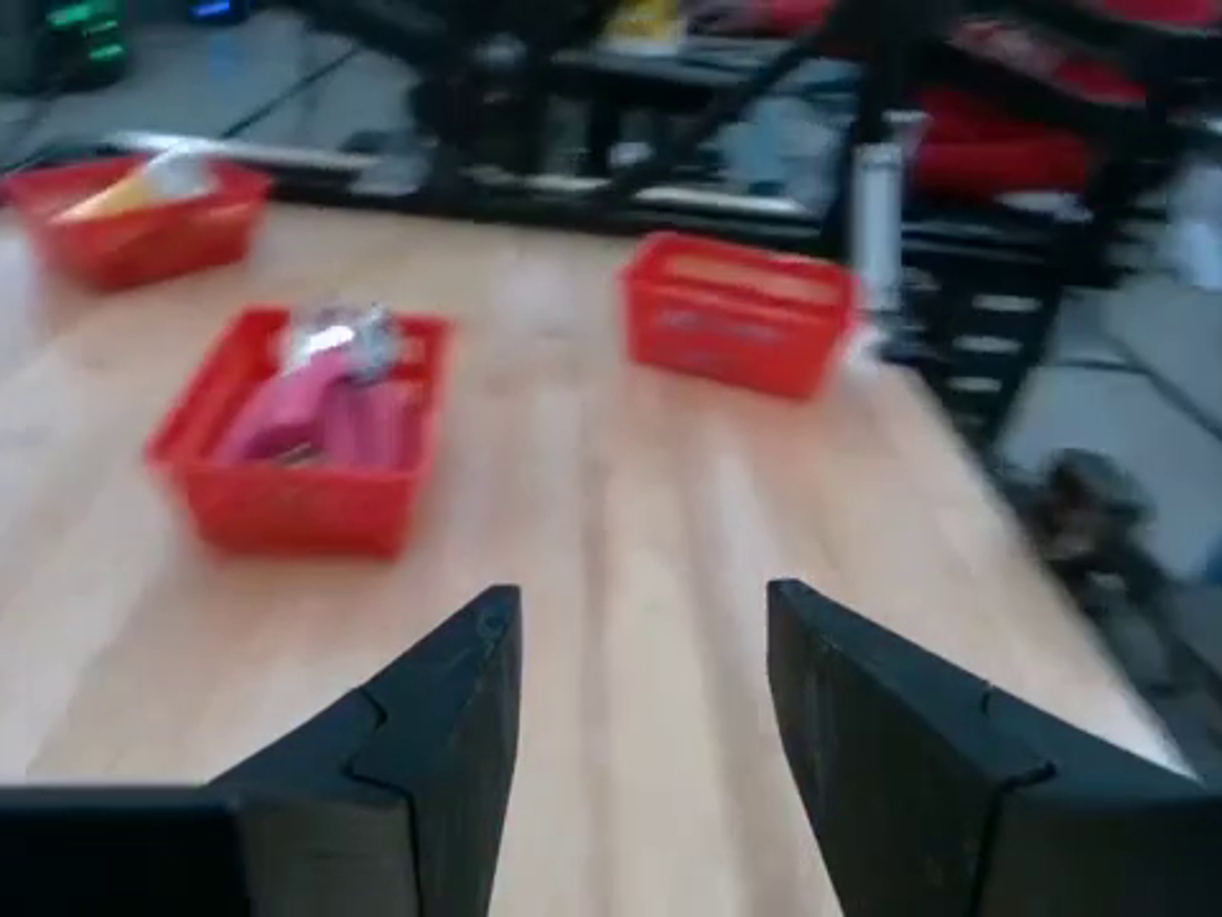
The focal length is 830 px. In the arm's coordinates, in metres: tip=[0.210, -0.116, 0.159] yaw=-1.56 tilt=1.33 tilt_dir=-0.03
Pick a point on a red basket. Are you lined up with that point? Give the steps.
Red basket: pixel (739, 309)
Spot straight below the gripper: below the picture
Gap right in the picture ≈ 0.121 m
Gap up in the picture ≈ 0.411 m
Picture right, in the arm's axes = (cos(yaw), sin(yaw)) = (cos(-1.56), sin(-1.56)) = (0.011, -1.000)
Picture up, in the arm's axes = (-sin(yaw), cos(yaw)) = (1.000, 0.011)
Move = gap right · picture right + gap up · picture up = 0.121 · (0.011, -1.000) + 0.411 · (1.000, 0.011) = (0.412, -0.116) m
Goal = tip + move = (0.210, -0.116) + (0.412, -0.116) = (0.622, -0.232) m
Length of the move = √(0.412² + (-0.116)²) = 0.428 m
Lined up (within 0.02 m)? 0.428 ≥ 0.02, so no
